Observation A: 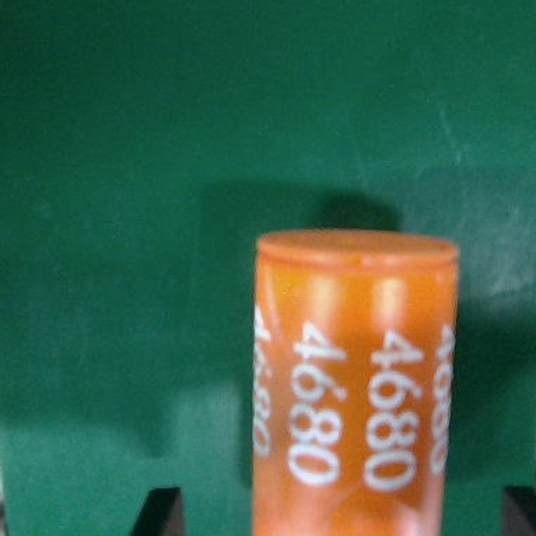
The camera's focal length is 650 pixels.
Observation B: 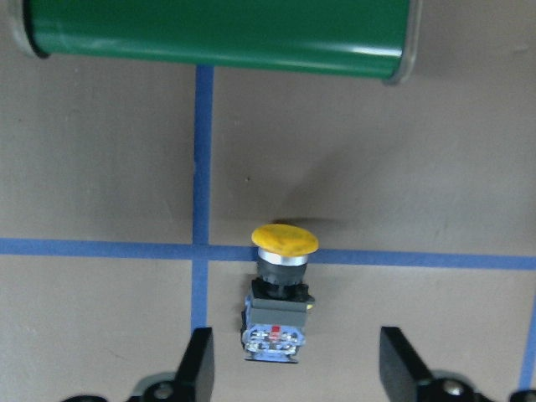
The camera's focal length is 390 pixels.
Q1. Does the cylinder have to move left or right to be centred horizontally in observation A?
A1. left

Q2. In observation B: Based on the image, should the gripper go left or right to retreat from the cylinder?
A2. left

